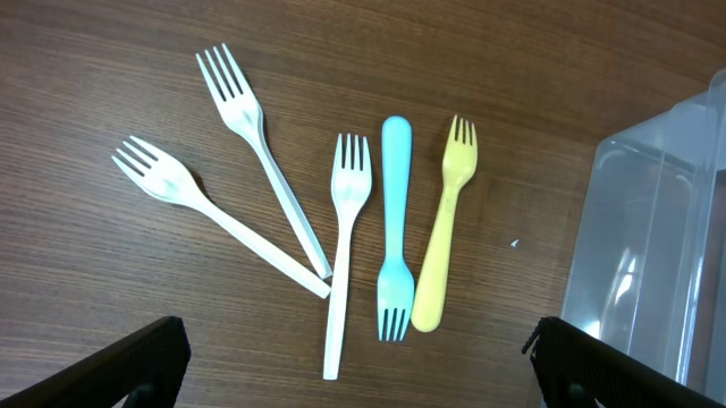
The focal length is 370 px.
Is the gripper pointing at the yellow plastic fork @ <459, 154> tightly enough, meaning within 30 mm? Write 1 for yes and 0 for no.
0
In which direction and by how much should the end effector translate sideways to align with the blue fork @ <394, 277>?
right by 22 mm
tcp to the yellow plastic fork @ <459, 154> along the approach axis, how far
185 mm
The blue fork @ <394, 277> — how far ahead of the fingertips along the approach axis?
131 mm
